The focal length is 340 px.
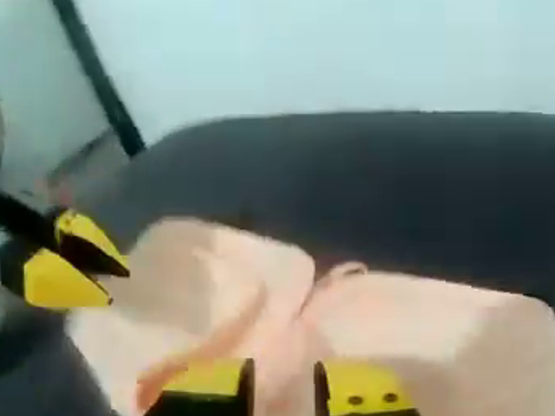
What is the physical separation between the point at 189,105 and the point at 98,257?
1.996 ft

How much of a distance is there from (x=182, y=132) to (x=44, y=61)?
46.2cm

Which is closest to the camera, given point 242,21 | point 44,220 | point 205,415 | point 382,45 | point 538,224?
point 205,415

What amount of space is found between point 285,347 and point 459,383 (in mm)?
118

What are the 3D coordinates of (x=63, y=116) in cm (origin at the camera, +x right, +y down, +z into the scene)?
(-58.9, -24.7, 76.9)

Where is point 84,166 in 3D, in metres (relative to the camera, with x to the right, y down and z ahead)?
(-0.554, -0.117, 0.851)

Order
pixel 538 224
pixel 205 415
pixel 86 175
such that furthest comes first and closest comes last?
pixel 86 175 > pixel 538 224 > pixel 205 415

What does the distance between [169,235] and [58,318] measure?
178 millimetres

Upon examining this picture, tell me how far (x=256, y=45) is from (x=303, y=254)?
16.51 inches

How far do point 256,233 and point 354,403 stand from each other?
0.864 ft

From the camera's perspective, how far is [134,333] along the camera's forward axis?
0.882 feet

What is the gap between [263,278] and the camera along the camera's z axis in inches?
10.99

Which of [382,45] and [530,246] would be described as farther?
[382,45]

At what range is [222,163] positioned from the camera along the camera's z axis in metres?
0.519

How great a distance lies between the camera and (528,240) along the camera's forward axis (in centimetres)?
21.5

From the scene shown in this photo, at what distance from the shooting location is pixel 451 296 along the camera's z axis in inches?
8.04

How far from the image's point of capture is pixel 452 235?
0.825 ft

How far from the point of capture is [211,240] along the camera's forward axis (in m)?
0.334

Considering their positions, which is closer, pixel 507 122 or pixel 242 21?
pixel 507 122

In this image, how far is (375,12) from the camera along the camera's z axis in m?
0.403

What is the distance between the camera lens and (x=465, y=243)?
239 mm

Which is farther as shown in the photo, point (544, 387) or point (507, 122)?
point (507, 122)

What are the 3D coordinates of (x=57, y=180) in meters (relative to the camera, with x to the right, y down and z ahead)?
(-0.609, -0.073, 0.788)
